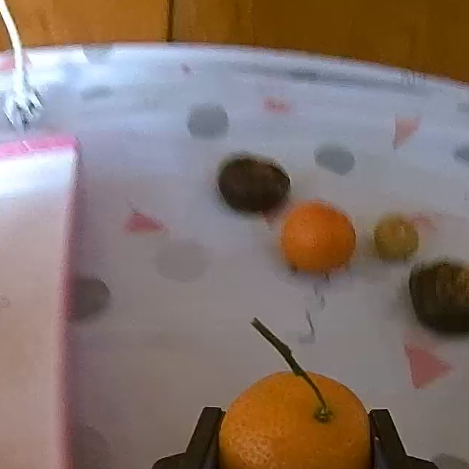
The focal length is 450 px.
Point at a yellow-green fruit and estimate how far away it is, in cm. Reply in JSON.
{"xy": [396, 238], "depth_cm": 25.0}
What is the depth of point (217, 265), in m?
0.227
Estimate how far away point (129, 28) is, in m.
0.379
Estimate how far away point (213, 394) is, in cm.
17.4
